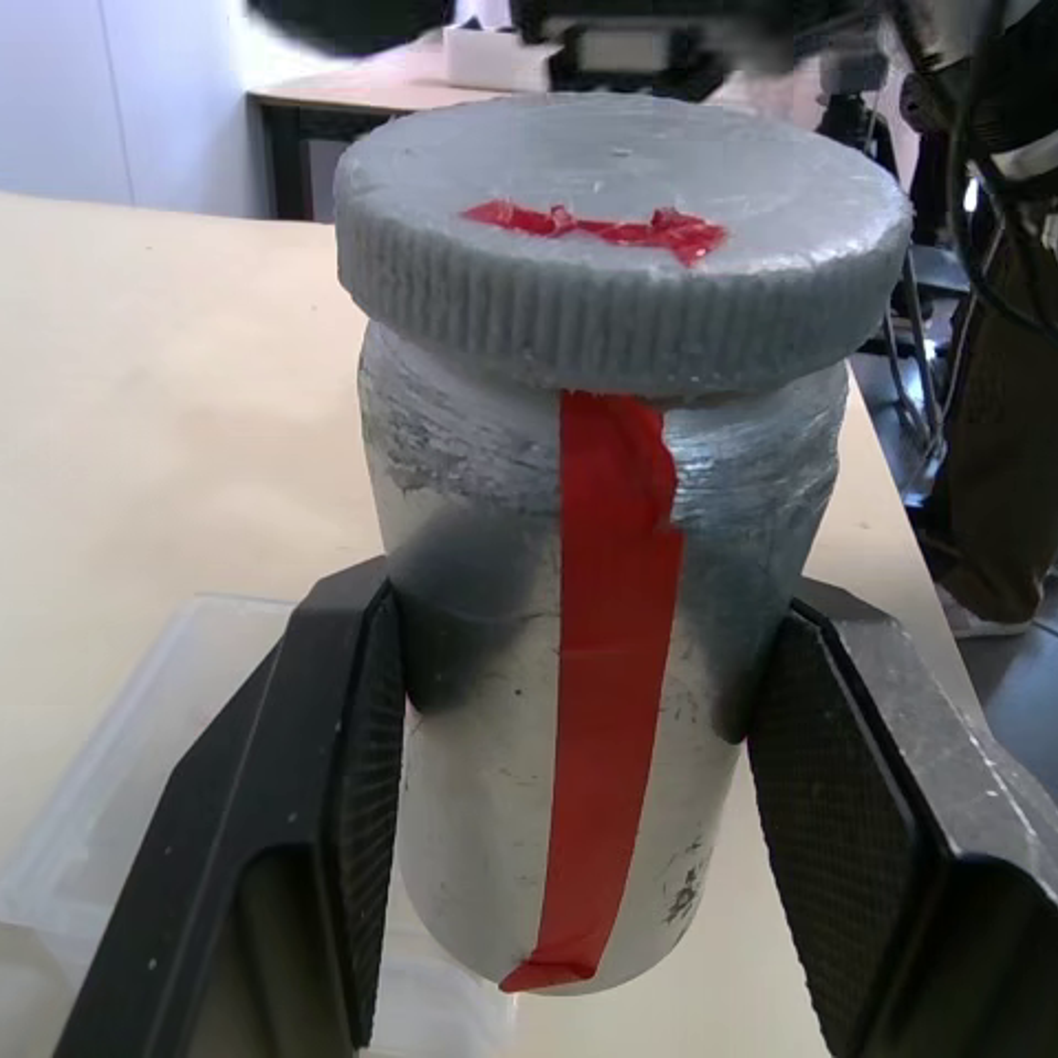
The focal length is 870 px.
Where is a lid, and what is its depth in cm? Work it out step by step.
Location: (622, 232)
Edges: (338, 235), (900, 255)
Apparent size = sqrt((900 - 338)**2 + (255 - 235)**2) = 562 px
Real size ~ 4.3 cm
Distance = focal length * real size / apparent size = 870 * 4.3 / 562 = 6.7 cm
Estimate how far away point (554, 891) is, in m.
0.09
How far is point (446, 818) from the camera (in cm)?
9.6
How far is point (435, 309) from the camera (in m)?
0.06
